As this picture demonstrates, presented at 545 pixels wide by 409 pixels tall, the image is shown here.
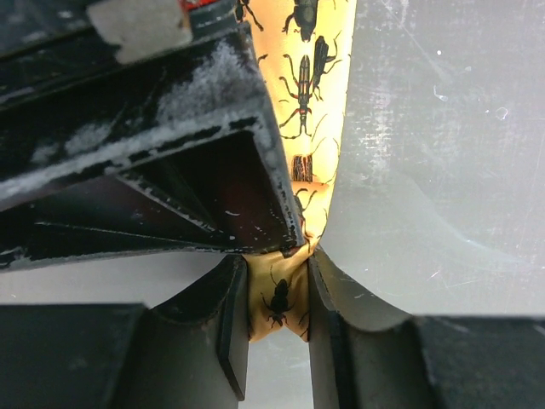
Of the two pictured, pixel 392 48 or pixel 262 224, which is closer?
pixel 262 224

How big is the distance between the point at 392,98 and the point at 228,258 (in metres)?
0.09

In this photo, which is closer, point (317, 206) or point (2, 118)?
point (2, 118)

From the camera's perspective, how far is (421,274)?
0.16 meters

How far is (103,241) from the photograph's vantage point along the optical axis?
0.08 m

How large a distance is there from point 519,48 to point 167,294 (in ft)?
0.60

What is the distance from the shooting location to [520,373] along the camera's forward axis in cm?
2.9

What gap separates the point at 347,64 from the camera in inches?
4.91

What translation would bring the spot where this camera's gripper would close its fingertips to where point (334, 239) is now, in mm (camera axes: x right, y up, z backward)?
(25, 4, -2)

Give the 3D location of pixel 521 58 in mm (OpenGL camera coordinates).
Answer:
(97, 58, -130)

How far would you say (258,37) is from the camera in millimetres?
118

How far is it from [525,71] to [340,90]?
0.250 feet

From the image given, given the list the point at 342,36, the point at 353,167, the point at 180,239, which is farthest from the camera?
the point at 353,167

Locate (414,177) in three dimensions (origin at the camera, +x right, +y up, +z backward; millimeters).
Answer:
(59, 12, -143)

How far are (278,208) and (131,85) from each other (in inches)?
1.82

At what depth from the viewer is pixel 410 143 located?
0.14 m

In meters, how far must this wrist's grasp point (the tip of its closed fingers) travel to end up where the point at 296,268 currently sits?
0.03

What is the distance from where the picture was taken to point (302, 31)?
0.12m

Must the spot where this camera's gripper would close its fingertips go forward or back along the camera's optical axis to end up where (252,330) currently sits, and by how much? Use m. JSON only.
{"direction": "back", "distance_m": 0.023}

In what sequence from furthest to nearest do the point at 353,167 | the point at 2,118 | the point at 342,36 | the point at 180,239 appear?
the point at 353,167, the point at 342,36, the point at 180,239, the point at 2,118

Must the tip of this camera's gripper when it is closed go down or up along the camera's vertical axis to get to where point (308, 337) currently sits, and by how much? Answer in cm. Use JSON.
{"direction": "down", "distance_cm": 3.1}

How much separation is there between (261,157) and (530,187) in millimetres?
141

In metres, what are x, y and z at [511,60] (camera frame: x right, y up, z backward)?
(0.093, 0.057, -0.130)

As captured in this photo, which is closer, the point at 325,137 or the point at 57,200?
the point at 57,200

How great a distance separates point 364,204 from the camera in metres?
0.15

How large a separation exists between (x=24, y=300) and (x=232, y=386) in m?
0.13

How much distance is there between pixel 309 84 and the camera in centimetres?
12.2
